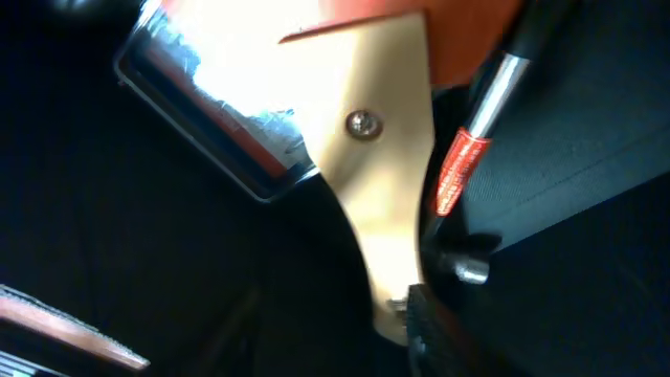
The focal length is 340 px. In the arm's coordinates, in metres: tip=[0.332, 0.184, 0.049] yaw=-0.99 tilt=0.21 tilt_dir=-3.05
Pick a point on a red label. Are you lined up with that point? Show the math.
Red label: pixel (468, 148)
Going straight down, the gripper lands at: (345, 200)
Error right in the image ≈ 0.036 m
Error up in the image ≈ 0.037 m
Image right, in the arm's axes = (cos(yaw), sin(yaw)) = (cos(-0.99), sin(-0.99)) = (0.549, -0.836)
Image up, in the arm's axes = (-sin(yaw), cos(yaw)) = (0.836, 0.549)
Move = error right × image right + error up × image up = 0.036 × (0.549, -0.836) + 0.037 × (0.836, 0.549) = (0.051, -0.010) m
New position = tip + move = (0.332, 0.184) + (0.051, -0.010) = (0.383, 0.174) m
Length of the move = √(0.051² + (-0.010)²) = 0.052 m
Lined up (within 0.02 m)? 0.052 ≥ 0.02, so no
